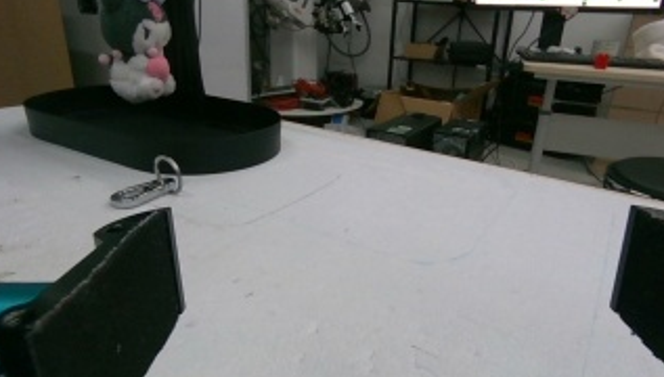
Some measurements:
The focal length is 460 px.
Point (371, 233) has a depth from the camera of 11.4 in.
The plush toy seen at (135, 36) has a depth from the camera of 18.1 in.
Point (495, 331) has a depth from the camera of 7.9 in.
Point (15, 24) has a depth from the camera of 66.5 in.
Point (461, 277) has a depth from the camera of 9.5 in.
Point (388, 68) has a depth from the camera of 125.1 in.
